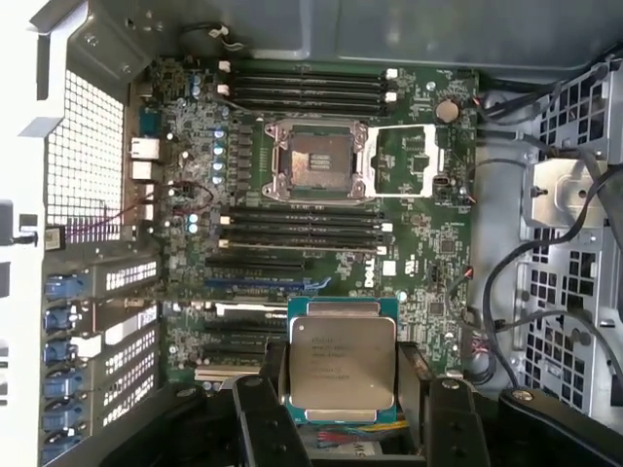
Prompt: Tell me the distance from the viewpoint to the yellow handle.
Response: No yellow handle in this image

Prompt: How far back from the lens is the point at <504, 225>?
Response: 375 mm

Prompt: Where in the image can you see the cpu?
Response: <344, 363>

